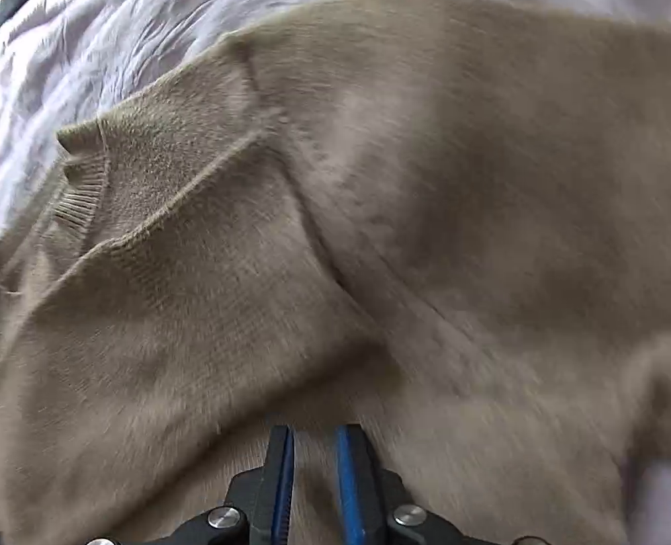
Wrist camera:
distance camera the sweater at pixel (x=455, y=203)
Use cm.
The depth is 11.2 cm.
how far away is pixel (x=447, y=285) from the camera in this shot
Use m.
Roughly 0.113 m from the viewpoint.
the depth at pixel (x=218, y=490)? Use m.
I'd say 0.116 m.
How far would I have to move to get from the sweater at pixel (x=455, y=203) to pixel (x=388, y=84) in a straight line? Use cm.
That's roughly 4.5 cm.
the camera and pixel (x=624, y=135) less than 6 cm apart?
No
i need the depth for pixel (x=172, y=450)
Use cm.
It's about 11.9 cm away.
